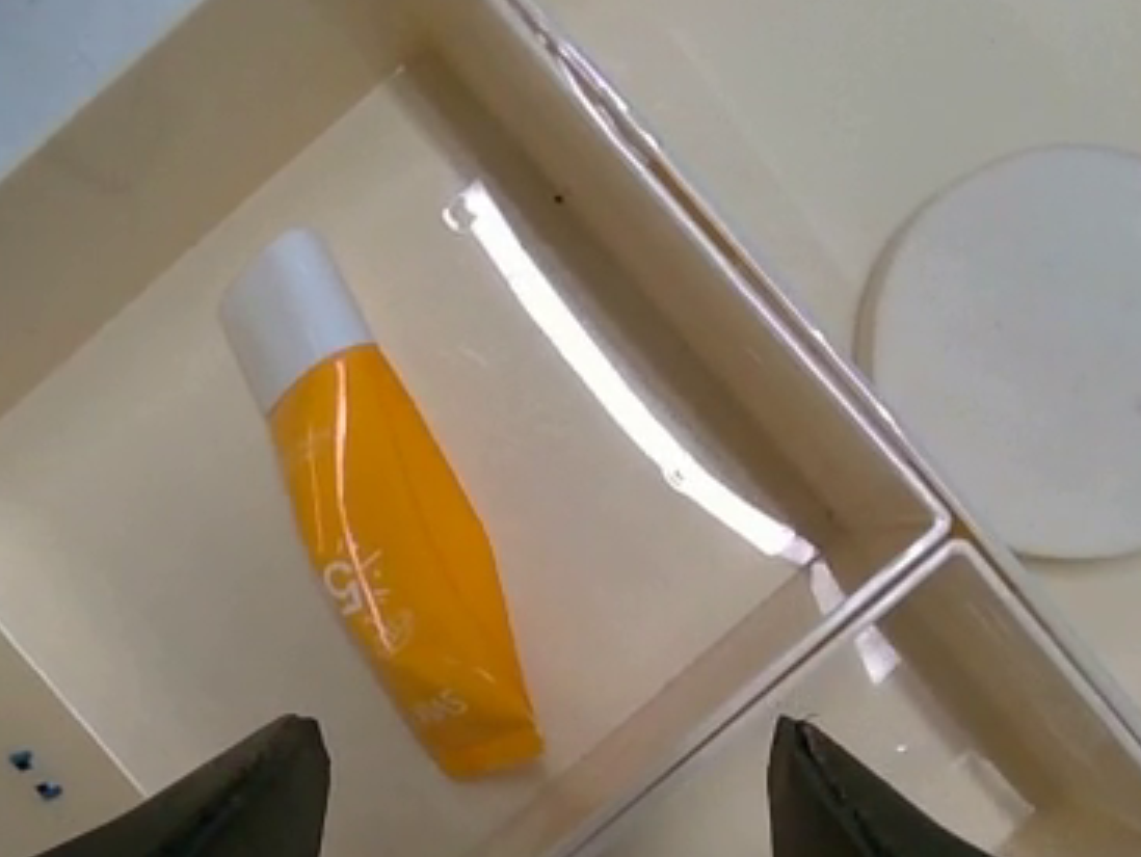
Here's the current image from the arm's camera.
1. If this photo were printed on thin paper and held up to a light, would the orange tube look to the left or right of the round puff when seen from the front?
left
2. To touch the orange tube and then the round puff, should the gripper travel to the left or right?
right
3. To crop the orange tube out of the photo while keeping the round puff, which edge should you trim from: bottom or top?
bottom
